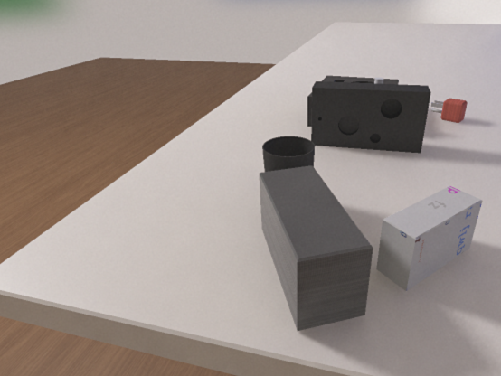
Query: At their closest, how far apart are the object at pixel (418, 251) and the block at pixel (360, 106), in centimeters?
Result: Approx. 16.8 cm.
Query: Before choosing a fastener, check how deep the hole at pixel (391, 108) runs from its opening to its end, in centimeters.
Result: Approx. 1.6 cm.
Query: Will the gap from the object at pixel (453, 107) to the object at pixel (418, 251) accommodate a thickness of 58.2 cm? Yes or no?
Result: No.
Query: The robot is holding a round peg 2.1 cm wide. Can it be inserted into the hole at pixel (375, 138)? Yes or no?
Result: No.
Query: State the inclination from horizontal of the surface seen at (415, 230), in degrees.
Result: Approx. 1°.
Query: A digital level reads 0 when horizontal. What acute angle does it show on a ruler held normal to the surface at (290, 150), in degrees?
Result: Approx. 3°.
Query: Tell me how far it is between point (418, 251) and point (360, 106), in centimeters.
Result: Approx. 24.7 cm.
